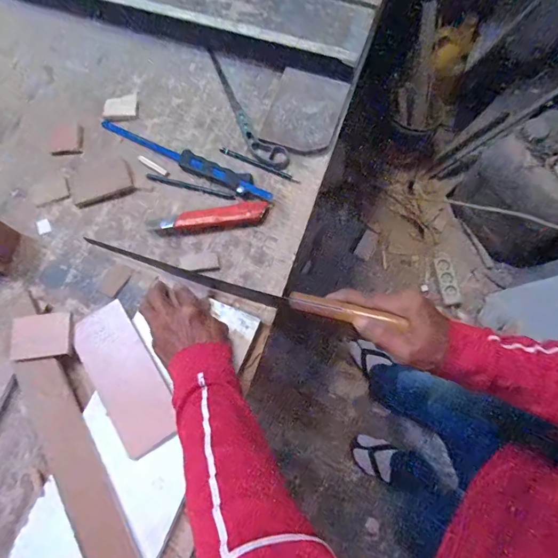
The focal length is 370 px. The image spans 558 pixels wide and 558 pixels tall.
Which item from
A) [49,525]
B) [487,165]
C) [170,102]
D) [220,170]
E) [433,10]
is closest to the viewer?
[49,525]

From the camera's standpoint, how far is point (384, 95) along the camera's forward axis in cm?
124.9

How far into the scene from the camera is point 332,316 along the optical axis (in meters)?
0.402

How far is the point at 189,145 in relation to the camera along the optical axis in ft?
1.936

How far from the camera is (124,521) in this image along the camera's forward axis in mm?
424

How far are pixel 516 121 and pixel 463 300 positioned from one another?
559 millimetres

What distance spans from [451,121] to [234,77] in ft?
2.937

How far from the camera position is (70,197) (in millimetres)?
568

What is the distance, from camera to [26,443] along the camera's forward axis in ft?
1.520

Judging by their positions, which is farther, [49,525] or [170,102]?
[170,102]

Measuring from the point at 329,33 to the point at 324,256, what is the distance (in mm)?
749

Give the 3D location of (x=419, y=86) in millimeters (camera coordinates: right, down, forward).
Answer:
(455, -625, 1209)

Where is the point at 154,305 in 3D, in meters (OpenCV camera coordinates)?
(-0.144, 0.031, 0.431)

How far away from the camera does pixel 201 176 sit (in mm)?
564

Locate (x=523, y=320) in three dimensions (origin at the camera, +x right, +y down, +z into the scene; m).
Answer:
(0.760, 0.130, 1.159)

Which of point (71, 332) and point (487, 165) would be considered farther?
point (487, 165)

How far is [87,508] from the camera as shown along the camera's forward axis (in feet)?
1.411

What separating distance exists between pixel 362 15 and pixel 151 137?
41.1 centimetres

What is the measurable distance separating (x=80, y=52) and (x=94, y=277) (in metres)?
0.419

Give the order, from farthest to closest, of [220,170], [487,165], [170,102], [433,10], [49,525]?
[487,165]
[433,10]
[170,102]
[220,170]
[49,525]

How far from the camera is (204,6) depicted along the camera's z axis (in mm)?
648

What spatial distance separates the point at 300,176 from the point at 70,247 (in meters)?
0.356

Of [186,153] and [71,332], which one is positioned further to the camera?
[186,153]
